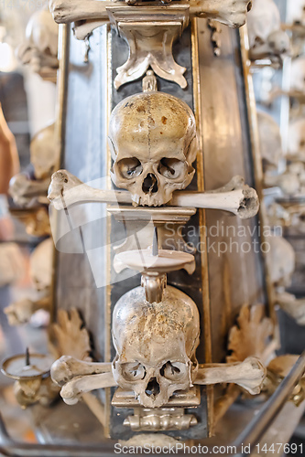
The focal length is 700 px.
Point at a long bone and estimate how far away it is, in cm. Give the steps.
Location: (103, 377)
Opposite edges: (52, 378), (265, 373)
Size in the image = √((265 - 52)² + (378 - 373)²) = 213 px
Physical size ≈ 33.4 cm
Distance = focal length × physical size / size in the image = 700 × 33.4 / 213 = 109.8 cm
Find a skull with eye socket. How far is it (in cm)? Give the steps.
Location: (155, 345)
Opposite edges: (153, 407), (168, 286)
Size in the image = √((168 - 153)² + (407 - 286)²) = 122 px
Physical size ≈ 18.2 cm
Distance = focal length × physical size / size in the image = 700 × 18.2 / 122 = 104.4 cm
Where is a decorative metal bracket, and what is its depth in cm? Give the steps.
Location: (149, 41)
Opposite edges: (147, 6), (157, 75)
Size in the image = √((157 - 147)² + (75 - 6)²) = 70 px
Physical size ≈ 11.2 cm
Distance = focal length × physical size / size in the image = 700 × 11.2 / 70 = 112.0 cm
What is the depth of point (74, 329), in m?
1.304
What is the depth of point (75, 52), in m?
1.325
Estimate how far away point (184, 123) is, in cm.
103.3
